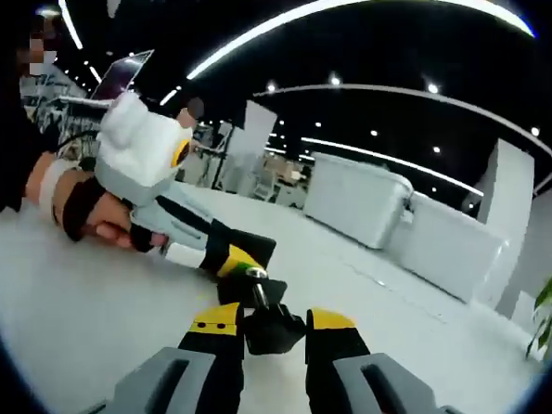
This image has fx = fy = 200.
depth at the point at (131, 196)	0.11 m.
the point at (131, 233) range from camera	0.12 m.
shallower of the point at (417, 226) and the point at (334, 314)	The point at (334, 314).
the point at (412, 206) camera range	0.57 m.
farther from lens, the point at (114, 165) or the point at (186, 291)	The point at (186, 291).
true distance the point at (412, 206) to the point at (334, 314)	0.67 m.
